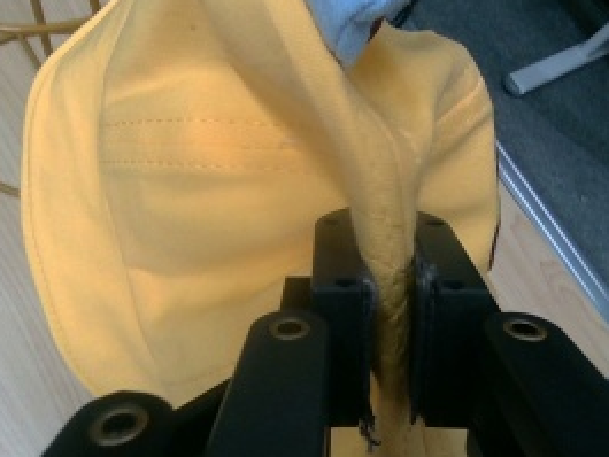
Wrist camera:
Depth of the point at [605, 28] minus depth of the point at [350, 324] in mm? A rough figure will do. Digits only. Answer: 1362
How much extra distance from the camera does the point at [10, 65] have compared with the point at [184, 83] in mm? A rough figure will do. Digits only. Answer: 256
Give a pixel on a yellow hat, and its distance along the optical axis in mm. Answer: [221, 161], 144 mm
